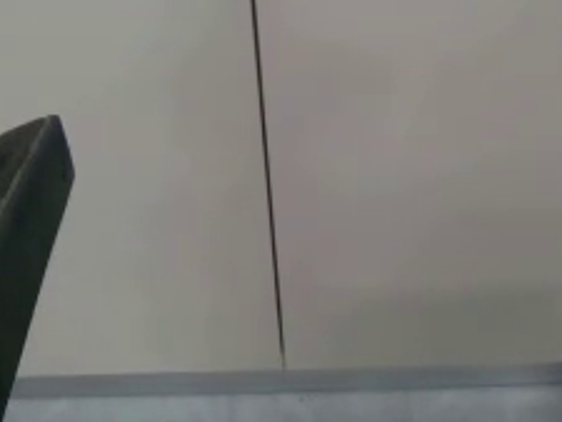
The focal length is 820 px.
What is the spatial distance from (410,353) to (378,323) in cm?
5.0

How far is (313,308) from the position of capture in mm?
632

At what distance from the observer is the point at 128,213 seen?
564 millimetres

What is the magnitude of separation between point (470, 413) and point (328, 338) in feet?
0.637

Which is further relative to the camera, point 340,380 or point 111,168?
point 340,380

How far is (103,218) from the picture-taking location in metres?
0.568

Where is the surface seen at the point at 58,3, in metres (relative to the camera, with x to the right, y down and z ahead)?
(-0.124, -0.116, 0.456)

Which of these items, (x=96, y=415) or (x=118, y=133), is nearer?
(x=118, y=133)

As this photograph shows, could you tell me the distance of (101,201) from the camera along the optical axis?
0.557m

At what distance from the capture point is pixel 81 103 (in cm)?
50.2

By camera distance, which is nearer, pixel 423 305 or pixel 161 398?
pixel 423 305

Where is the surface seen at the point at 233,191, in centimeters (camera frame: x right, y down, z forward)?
(-3.1, -1.4, 55.0)

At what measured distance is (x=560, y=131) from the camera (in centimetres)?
51.8

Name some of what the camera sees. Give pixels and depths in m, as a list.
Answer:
- cupboard doors (520,91): 0.497 m

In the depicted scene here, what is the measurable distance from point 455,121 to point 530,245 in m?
0.134

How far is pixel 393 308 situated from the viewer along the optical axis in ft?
2.080

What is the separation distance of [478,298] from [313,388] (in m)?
0.219

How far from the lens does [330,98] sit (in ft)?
1.638
